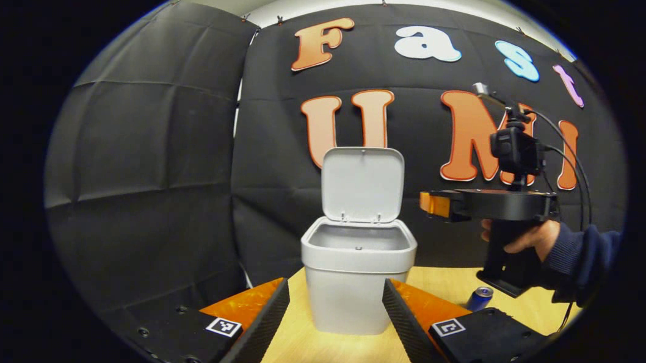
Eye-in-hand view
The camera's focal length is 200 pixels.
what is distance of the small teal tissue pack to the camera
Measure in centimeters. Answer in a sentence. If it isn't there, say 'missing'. missing
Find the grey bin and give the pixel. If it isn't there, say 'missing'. x=352, y=286
